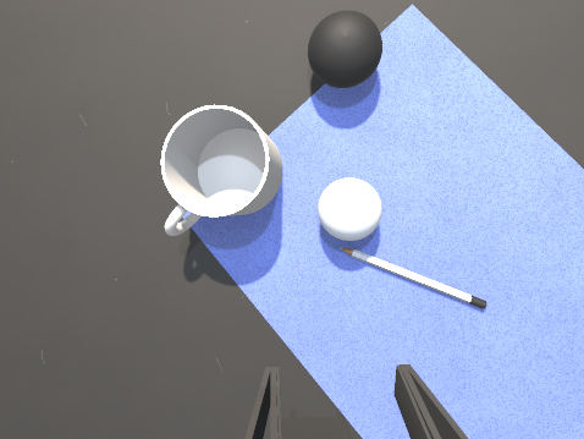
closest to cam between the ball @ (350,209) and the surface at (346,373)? The ball @ (350,209).
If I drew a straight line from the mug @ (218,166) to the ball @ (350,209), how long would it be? 5.8 inches.
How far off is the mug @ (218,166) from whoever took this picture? 15.5 inches.
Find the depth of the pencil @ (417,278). 14.8 inches.
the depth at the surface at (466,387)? 15.0 inches.
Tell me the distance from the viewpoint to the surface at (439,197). 14.9 inches.
